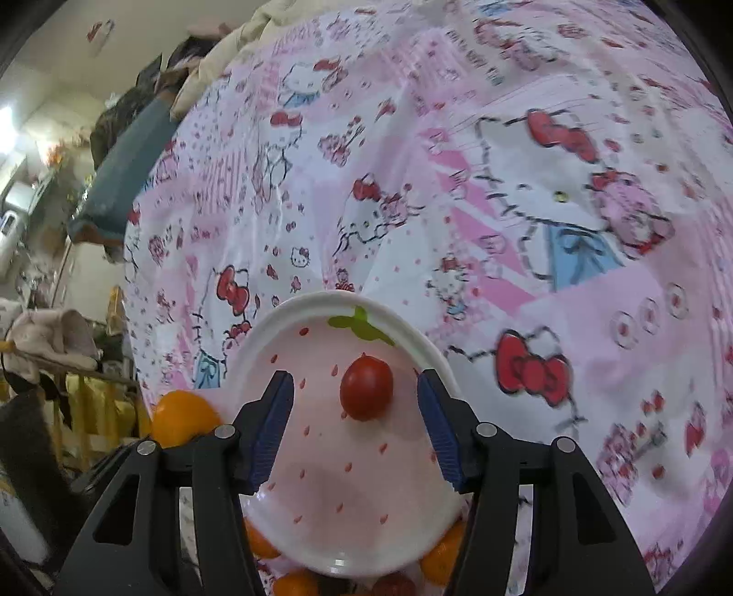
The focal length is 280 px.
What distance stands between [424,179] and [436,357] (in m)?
0.13

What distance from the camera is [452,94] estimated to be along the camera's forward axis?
0.604 ft

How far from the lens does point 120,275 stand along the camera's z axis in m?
1.82

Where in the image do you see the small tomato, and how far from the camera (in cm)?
(367, 389), 15.5 cm

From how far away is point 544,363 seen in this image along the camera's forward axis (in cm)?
11.6

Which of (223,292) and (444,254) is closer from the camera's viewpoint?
(444,254)

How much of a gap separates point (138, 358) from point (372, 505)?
1.346ft

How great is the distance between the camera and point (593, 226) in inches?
4.49

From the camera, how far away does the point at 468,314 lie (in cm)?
14.6

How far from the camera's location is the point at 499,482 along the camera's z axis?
5.4 centimetres

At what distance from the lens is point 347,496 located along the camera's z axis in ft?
0.54

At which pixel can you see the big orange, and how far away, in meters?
(183,423), 0.147 meters

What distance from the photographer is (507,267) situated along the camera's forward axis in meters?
0.14

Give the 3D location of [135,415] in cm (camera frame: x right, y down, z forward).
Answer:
(-137.9, 69.0, 127.4)

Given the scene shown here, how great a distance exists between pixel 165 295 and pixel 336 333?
28.3 centimetres

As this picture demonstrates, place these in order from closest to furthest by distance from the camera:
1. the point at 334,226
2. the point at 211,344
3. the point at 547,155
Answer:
the point at 547,155 < the point at 334,226 < the point at 211,344

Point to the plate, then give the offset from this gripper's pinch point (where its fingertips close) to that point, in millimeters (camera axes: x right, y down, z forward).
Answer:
(293, 321), offset (-46, -25, 73)

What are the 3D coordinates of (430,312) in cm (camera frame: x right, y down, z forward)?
(4.5, 0.4, 16.4)

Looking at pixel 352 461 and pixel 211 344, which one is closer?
pixel 352 461

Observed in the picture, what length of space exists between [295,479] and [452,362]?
0.15 meters
